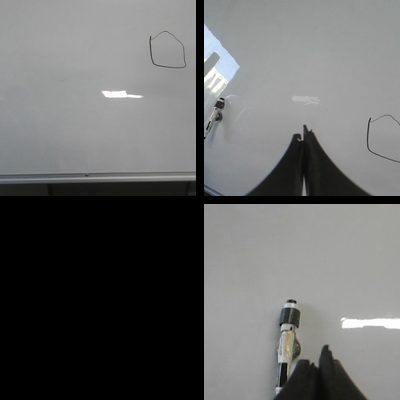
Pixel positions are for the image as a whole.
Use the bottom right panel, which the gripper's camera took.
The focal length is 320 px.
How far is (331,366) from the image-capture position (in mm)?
114

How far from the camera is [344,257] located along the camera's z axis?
419 mm

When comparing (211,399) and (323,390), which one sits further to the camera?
(211,399)

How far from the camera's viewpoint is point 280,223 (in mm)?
433

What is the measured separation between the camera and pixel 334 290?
414 mm

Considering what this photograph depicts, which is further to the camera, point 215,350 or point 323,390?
point 215,350

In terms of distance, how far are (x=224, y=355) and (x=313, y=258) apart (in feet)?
0.551

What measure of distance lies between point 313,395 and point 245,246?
0.350 m

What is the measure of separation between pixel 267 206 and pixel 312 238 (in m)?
0.075

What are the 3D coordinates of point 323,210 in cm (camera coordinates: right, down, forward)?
(2.9, -12.0, 43.1)

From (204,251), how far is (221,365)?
14.9cm

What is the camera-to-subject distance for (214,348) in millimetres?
412

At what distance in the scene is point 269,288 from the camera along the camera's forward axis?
0.419 m

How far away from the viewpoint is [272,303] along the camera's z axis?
0.416 m

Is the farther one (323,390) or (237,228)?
(237,228)

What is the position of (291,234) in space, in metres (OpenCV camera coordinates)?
(-0.014, -0.089, 0.429)

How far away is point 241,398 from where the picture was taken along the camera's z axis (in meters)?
0.400
